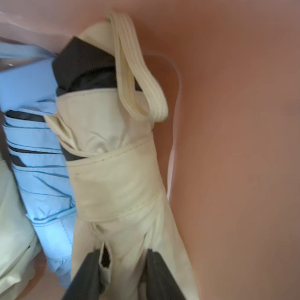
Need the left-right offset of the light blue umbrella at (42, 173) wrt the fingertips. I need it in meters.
left: 0.055
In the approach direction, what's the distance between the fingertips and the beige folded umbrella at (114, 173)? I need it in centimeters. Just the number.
1.3
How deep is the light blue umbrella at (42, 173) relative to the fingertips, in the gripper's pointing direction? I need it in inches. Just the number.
1.8
